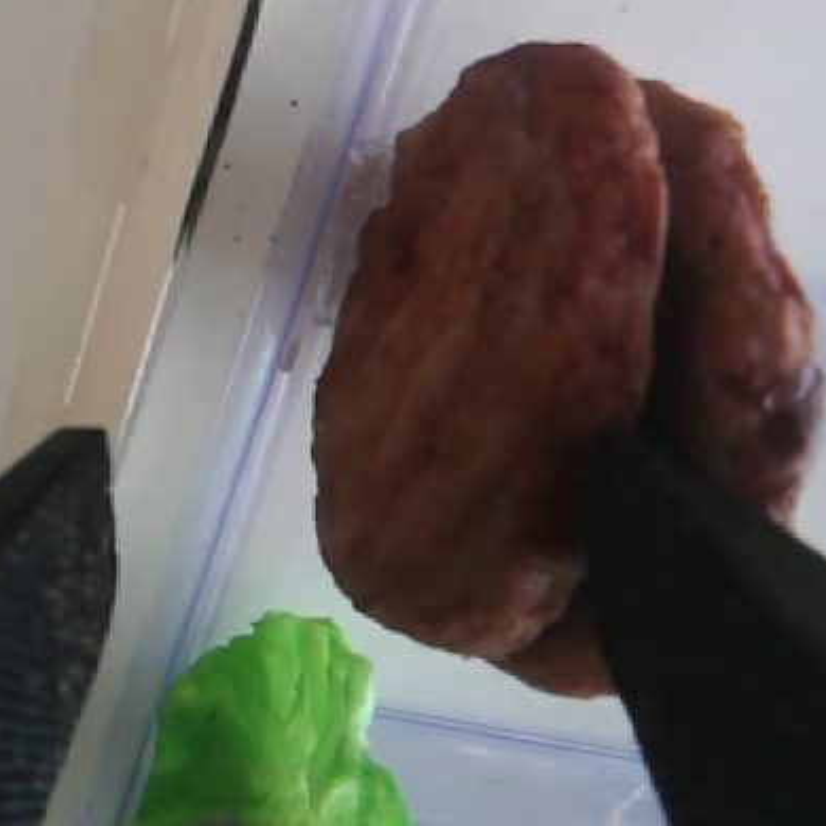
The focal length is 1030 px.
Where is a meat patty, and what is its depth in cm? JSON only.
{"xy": [494, 322], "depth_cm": 12.2}
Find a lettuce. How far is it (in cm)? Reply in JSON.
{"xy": [263, 725], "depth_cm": 21.9}
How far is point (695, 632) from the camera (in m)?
0.092
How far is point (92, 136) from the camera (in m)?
0.188
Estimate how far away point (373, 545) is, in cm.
12.8
